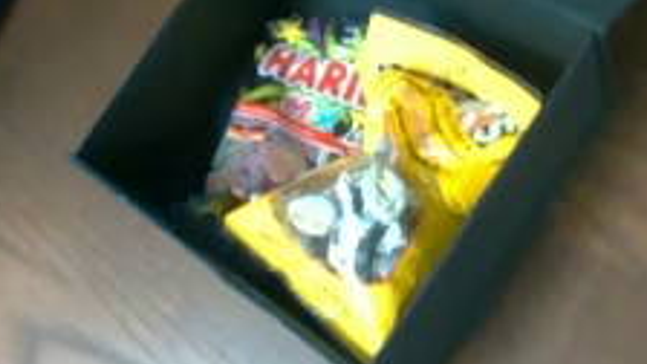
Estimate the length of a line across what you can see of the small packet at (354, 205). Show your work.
Physical size ≈ 14.1 cm
Opposite edges: (295, 294), (462, 47)
Size in pixels = √((462 − 295)² + (294 − 47)²) = 298 px
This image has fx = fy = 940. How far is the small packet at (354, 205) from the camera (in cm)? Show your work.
Distance from the camera = focal length × physical size / size in pixels = 940 × 14.1 / 298 = 44.5 cm
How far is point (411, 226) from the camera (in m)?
0.421
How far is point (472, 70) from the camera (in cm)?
44.6
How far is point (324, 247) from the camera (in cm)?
42.8
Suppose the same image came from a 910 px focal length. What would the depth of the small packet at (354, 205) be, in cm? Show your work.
Distance from the camera = focal length × physical size / size in pixels = 910 × 14.1 / 298 = 43.1 cm
